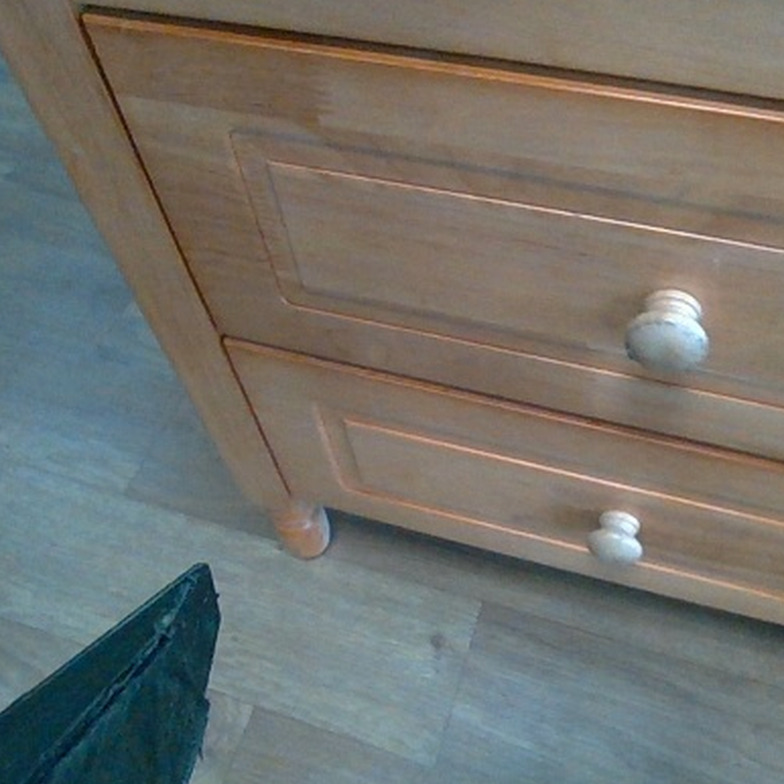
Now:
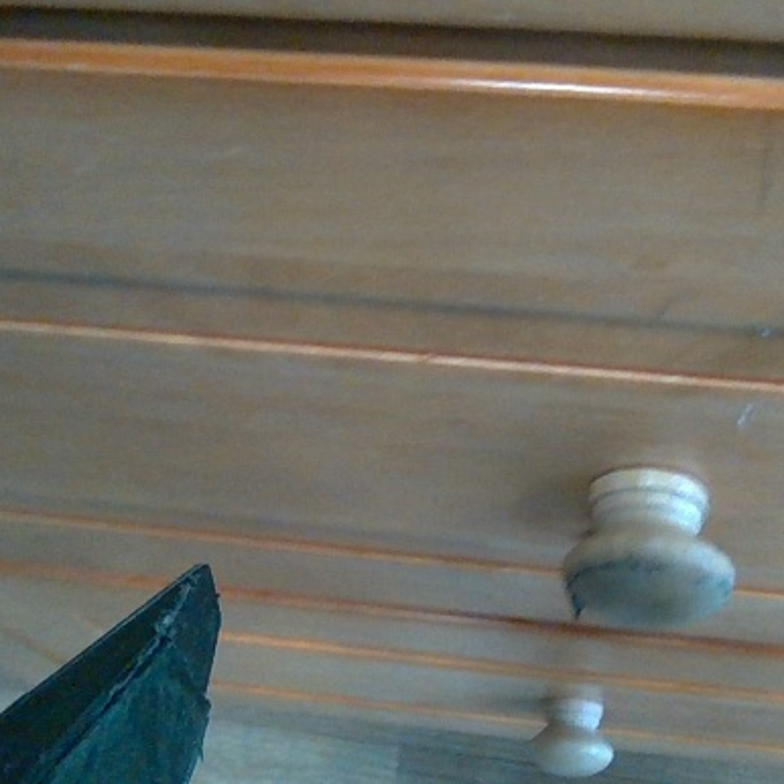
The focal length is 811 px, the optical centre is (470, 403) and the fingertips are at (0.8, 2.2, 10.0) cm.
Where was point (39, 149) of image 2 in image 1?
[448, 104]
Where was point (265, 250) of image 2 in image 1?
[523, 155]
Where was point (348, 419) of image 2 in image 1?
[539, 248]
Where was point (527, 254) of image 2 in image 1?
[627, 164]
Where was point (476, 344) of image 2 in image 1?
[600, 209]
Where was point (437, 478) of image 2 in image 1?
[572, 291]
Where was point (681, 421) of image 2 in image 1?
[688, 259]
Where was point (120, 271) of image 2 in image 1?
[457, 159]
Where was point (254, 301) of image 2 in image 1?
[509, 179]
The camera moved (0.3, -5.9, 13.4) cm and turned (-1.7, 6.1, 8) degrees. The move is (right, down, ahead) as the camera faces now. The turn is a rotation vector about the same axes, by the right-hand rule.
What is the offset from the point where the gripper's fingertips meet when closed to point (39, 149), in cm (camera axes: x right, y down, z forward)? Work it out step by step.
Same point in image 1: (448, 104)
Lens distortion: small
Corrected for the turn = (448, 104) rotated by (1.7, -6.1, -8) degrees = (316, 85)
Parallax in x = 316 - 39 = 277 px
Pixels from centre = 316 - 470 = -154 px
Depth = (focal length × move right - pixels from centre × move ahead) / parallax = (811 × 0.3 - (-154) × 13.4) / 277 = (243.3 - (-2063.6)) / 277 = 2306.9 / 277 = 8.3 cm
Right of the camera = (x - centre x) × depth / focal length = (39 - 470) × 8.3 / 811 = -4.4 cm
Down from the camera = (y - centre y) × depth / focal length = (149 - 403) × 8.3 / 811 = -2.6 cm
From the fingertips = (right, down, depth) - fingertips = (-4.4, -2.6, 8.3) - (0.8, 2.2, 10.0) = (-5.2, -4.8, -1.7) cm
Between the fingers? no
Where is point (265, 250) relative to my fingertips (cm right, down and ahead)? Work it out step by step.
Same point in image 1: (523, 155)
Lens distortion: small
Corrected for the turn = (523, 155) rotated by (1.7, -6.1, -8) degrees = (400, 129)
Parallax in x = 400 - 265 = 135 px
Pixels from centre = 400 - 470 = -70 px
Depth = (focal length × move right - pixels from centre × move ahead) / parallax = (811 × 0.3 - (-70) × 13.4) / 135 = (243.3 - (-938)) / 135 = 1181.3 / 135 = 8.8 cm
Right of the camera = (x - centre x) × depth / focal length = (265 - 470) × 8.8 / 811 = -2.2 cm
Down from the camera = (y - centre y) × depth / focal length = (250 - 403) × 8.8 / 811 = -1.7 cm
From the fingertips = (right, down, depth) - fingertips = (-2.2, -1.7, 8.8) - (0.8, 2.2, 10.0) = (-3.0, -3.9, -1.2) cm
Between the fingers? no
